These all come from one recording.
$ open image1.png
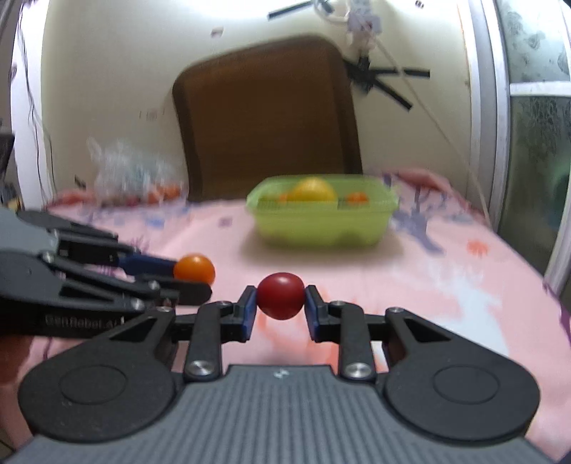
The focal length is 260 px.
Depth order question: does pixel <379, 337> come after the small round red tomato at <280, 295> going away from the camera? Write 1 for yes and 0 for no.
0

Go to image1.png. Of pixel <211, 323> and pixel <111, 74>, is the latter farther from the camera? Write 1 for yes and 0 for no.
1

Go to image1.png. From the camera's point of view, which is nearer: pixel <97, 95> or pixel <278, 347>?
pixel <278, 347>

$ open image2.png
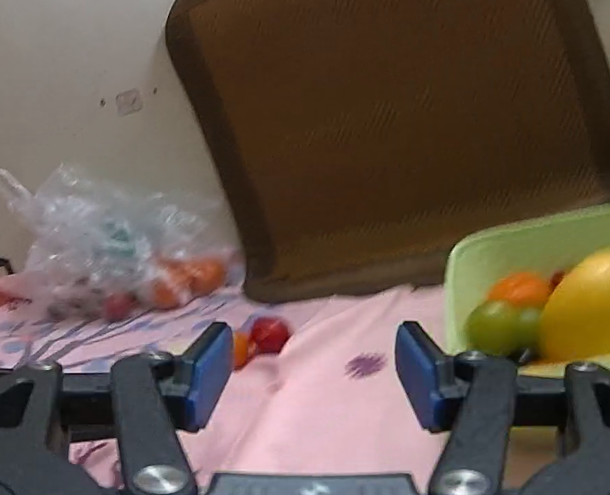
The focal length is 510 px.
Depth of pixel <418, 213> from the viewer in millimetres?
467 mm

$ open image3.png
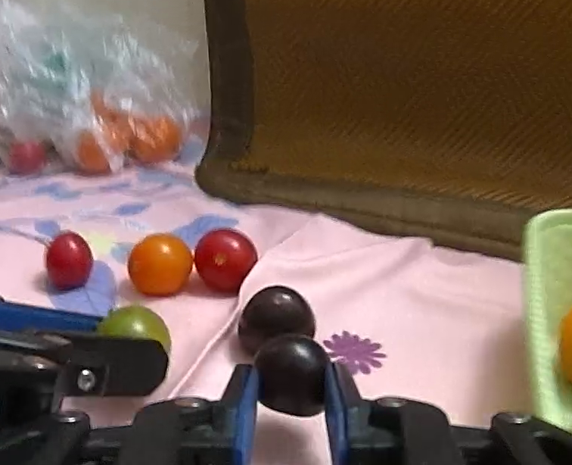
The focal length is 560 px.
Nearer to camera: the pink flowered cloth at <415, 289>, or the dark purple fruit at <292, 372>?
the dark purple fruit

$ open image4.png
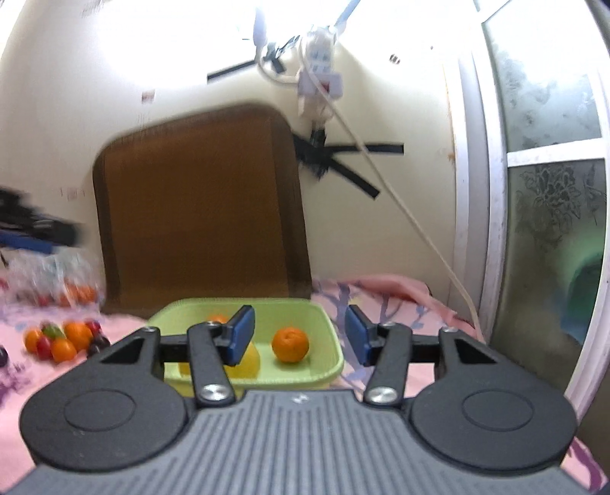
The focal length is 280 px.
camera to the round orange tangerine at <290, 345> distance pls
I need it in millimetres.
277 mm

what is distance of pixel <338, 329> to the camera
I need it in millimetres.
360 mm

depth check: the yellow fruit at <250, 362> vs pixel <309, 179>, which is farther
pixel <309, 179>

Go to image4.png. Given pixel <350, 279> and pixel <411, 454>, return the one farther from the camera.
pixel <350, 279>

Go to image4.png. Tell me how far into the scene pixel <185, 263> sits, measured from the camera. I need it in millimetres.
455 mm

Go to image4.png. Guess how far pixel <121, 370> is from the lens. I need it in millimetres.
57 mm

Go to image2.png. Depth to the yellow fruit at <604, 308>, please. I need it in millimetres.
187 mm

